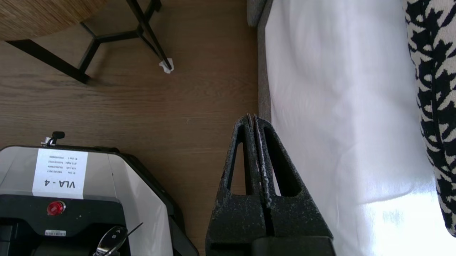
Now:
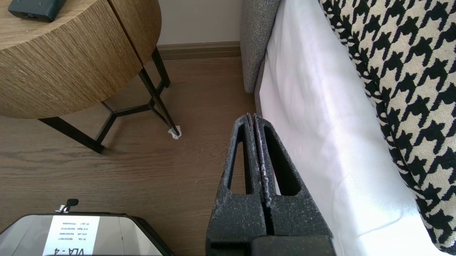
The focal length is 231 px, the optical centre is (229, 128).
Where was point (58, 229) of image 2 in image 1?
[46, 162]
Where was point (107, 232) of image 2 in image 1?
[96, 168]
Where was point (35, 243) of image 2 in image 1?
[24, 172]
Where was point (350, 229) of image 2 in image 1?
[350, 196]
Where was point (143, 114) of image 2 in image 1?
[130, 42]
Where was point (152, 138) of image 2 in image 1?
[141, 70]
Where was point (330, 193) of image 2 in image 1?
[334, 155]
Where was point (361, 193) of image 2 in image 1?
[372, 162]
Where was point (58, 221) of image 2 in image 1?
[44, 154]
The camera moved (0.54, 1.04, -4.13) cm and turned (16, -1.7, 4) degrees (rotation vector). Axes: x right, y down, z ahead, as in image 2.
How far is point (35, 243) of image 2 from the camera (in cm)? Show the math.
Match in image 1: (24, 172)
Lens distortion: small
Corrected for the turn = (24, 172) rotated by (-16, 1.7, -4) degrees = (21, 258)
Shift in y = 258 − 243 = 15 px
Pixels from centre = 258 − 128 = 130 px
Depth = (focal length × move down − pixels from centre × move ahead) / shift = (231 × 1.04 − 130 × (-4.13)) / 15 = (240.24 − (-536.9)) / 15 = 777.14 / 15 = 51.8 cm
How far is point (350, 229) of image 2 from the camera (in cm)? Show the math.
Match in image 1: (350, 196)
Lens distortion: small
Corrected for the turn = (350, 196) rotated by (-16, 1.7, -4) degrees = (383, 266)
Shift in y = 266 − 229 = 37 px
Pixels from centre = 266 − 128 = 138 px
Depth = (focal length × move down − pixels from centre × move ahead) / shift = (231 × 1.04 − 138 × (-4.13)) / 37 = (240.24 − (-569.94)) / 37 = 810.18 / 37 = 21.9 cm
